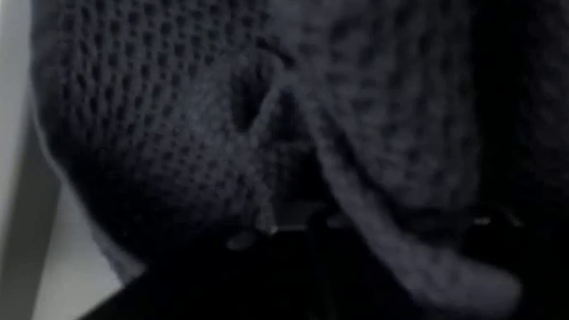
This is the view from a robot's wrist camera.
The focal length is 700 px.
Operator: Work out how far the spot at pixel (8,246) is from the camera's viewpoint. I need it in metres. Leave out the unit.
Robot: 0.192
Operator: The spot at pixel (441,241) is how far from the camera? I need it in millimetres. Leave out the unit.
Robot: 124
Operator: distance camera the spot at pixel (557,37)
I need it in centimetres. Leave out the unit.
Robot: 13.8
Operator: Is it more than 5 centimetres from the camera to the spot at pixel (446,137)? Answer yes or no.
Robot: Yes.
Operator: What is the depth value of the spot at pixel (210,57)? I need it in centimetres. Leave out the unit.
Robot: 15.2
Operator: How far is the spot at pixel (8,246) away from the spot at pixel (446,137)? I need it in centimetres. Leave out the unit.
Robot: 12.9
